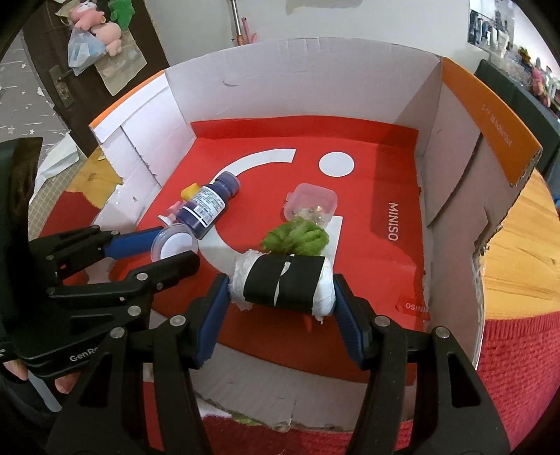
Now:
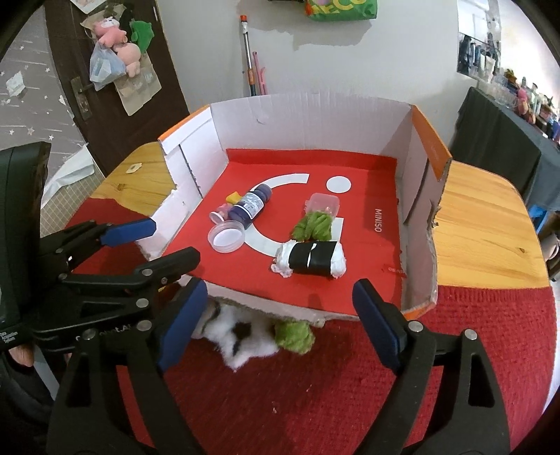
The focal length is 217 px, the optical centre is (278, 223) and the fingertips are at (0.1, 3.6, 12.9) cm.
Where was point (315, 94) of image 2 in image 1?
[299, 40]
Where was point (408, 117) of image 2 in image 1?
[436, 72]
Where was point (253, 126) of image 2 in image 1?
[221, 91]
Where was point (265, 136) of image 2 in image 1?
[239, 101]
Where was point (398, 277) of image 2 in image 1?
[419, 319]
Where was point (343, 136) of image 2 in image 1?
[343, 97]
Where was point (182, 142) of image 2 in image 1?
[125, 123]
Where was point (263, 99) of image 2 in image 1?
[230, 53]
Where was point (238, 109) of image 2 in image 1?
[200, 70]
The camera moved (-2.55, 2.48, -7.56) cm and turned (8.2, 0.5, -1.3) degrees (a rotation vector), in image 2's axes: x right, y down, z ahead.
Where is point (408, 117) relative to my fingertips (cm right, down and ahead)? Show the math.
In image 1: (436, 72)
Lens distortion: too large to triangulate
Depth ≈ 19.6 cm
Right of the camera ≈ 15.2 cm
Down from the camera ≈ -12.5 cm
Offset = (right, down, depth) − fingertips = (15.2, -12.5, 19.6) − (0.1, 3.6, 12.9) = (15.1, -16.1, 6.7) cm
Would the fingertips close on that exact spot? no
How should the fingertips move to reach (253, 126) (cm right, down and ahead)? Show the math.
In image 1: (221, 91)
Lens distortion: too large to triangulate
Depth ≈ 28.7 cm
Right of the camera ≈ -3.6 cm
Down from the camera ≈ -13.9 cm
Offset = (right, down, depth) − fingertips = (-3.6, -13.9, 28.7) − (0.1, 3.6, 12.9) = (-3.7, -17.5, 15.8) cm
Would the fingertips close on that exact spot? no
